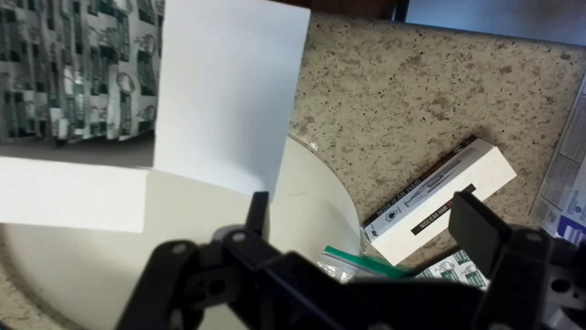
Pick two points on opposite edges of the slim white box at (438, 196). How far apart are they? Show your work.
Real span ~ 18.3 cm
Edge pixels: (365, 251), (500, 151)
Span in the image = sqrt((500 - 365)**2 + (251 - 151)**2) = 168 px
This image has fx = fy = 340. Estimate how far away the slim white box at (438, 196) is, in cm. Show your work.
Depth = focal length * real span / span in the image = 340 * 18.3 / 168 = 37.0 cm
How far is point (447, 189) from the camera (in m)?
0.34
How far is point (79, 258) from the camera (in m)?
0.41
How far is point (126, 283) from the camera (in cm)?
42.9
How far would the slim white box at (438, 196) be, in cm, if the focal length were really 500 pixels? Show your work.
Depth = focal length * real span / span in the image = 500 * 18.3 / 168 = 54.5 cm
